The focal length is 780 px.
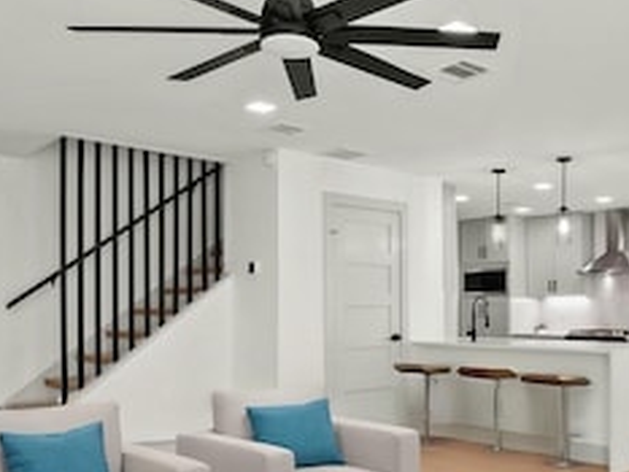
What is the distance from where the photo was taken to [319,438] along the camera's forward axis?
3815 millimetres

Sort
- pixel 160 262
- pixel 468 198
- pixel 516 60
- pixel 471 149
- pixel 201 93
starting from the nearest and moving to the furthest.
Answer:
pixel 516 60 → pixel 201 93 → pixel 471 149 → pixel 160 262 → pixel 468 198

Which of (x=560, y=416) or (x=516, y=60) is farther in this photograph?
(x=560, y=416)

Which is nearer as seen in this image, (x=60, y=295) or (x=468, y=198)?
(x=60, y=295)

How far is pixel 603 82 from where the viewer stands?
15.0ft

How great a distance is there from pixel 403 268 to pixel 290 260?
1379 millimetres

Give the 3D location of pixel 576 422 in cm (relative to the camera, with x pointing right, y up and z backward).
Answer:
(213, -151, -599)

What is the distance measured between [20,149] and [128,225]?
1104mm

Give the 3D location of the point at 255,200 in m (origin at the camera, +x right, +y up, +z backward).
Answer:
(-0.48, 0.28, -7.09)

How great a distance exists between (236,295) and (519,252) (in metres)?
4.96

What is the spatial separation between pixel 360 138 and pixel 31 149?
9.77 ft

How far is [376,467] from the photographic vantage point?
377 cm

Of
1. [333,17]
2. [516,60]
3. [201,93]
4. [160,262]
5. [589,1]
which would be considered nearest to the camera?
[333,17]

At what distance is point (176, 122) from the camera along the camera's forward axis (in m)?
5.96

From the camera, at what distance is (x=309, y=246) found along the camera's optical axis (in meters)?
6.98

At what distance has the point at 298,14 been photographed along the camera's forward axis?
288cm

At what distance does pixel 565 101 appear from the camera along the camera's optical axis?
4987 millimetres

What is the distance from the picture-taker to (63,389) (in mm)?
6403

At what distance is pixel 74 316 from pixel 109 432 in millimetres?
4545

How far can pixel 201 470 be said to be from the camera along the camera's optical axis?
3.00m

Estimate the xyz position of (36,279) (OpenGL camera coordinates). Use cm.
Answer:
(-256, -45, -774)

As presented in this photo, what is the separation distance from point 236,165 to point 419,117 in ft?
7.74

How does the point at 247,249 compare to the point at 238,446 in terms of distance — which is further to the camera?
the point at 247,249
